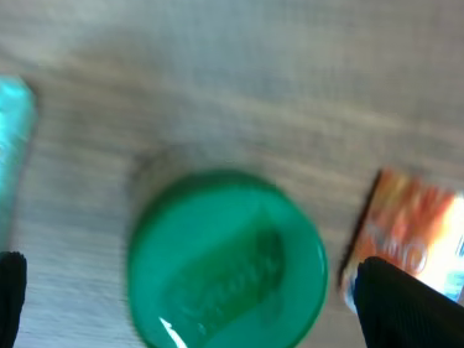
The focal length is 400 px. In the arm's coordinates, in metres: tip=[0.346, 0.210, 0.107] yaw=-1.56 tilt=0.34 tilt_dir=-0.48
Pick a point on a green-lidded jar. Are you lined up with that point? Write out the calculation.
Green-lidded jar: at (228, 265)
Where the gripper would land: (178, 231)
Offset right in the picture ≈ 0.016 m
Offset up in the picture ≈ -0.012 m
Picture right, in the arm's axes = (cos(yaw), sin(yaw)) = (cos(-1.56), sin(-1.56)) = (0.011, -1.000)
Picture up, in the arm's axes = (-sin(yaw), cos(yaw)) = (1.000, 0.011)
Move = offset right * picture right + offset up * picture up = 0.016 * (0.011, -1.000) + (-0.012) * (1.000, 0.011) = (-0.012, -0.016) m
Target = tip + move = (0.346, 0.210) + (-0.012, -0.016) = (0.334, 0.194) m
Length of the move = sqrt((-0.012)^2 + (-0.016)^2) = 0.02000 m
Lined up (within 0.02 m)? 0.02000 >= 0.02, so no
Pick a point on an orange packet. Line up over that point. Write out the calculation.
Orange packet: at (426, 222)
Where the gripper would land: (178, 231)
Offset right in the picture ≈ 0.118 m
Offset up in the picture ≈ -0.018 m (measured in the arm's xy plane; from this camera angle, the point appears above the landing spot)
Picture right, in the arm's axes = (cos(yaw), sin(yaw)) = (cos(-1.56), sin(-1.56)) = (0.011, -1.000)
Picture up, in the arm's axes = (-sin(yaw), cos(yaw)) = (1.000, 0.011)
Move = offset right * picture right + offset up * picture up = 0.118 * (0.011, -1.000) + (-0.018) * (1.000, 0.011) = (-0.017, -0.118) m
Target = tip + move = (0.346, 0.210) + (-0.017, -0.118) = (0.329, 0.092) m
Length of the move = sqrt((-0.017)^2 + (-0.118)^2) = 0.119 m
Already lined up (within 0.02 m)? 0.119 >= 0.02, so no
